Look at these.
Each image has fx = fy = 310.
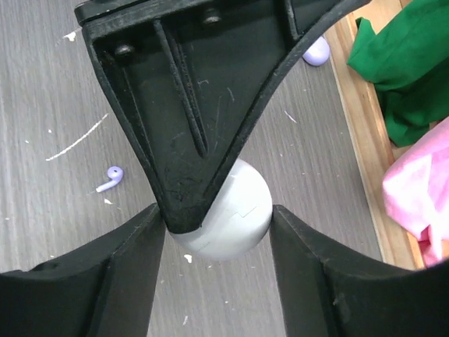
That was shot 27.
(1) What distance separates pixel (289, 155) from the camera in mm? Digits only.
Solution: 423
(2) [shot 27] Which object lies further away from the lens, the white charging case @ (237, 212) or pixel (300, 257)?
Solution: white charging case @ (237, 212)
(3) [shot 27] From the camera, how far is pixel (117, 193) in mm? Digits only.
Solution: 323
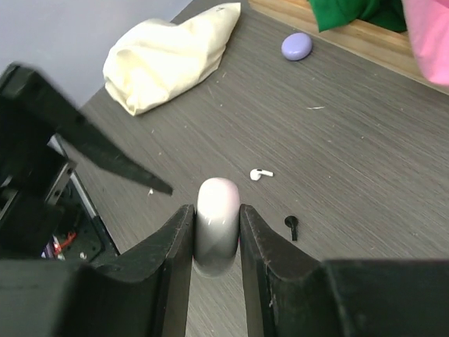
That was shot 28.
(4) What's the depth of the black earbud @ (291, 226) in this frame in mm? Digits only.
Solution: 388
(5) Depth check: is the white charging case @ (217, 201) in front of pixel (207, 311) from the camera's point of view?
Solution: yes
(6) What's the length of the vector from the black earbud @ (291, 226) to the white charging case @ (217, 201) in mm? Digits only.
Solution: 274
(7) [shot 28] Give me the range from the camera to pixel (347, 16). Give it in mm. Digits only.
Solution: 419
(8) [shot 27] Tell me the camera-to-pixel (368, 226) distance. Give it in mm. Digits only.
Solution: 455
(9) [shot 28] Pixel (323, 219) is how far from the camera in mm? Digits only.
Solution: 385
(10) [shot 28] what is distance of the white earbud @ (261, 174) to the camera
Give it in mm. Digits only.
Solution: 443
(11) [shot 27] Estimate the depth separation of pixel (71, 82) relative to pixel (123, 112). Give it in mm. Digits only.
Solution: 226
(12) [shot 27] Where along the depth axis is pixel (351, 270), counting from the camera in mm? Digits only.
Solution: 68
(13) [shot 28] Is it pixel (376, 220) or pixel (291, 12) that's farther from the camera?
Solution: pixel (291, 12)
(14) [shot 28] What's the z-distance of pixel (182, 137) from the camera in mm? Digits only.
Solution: 532
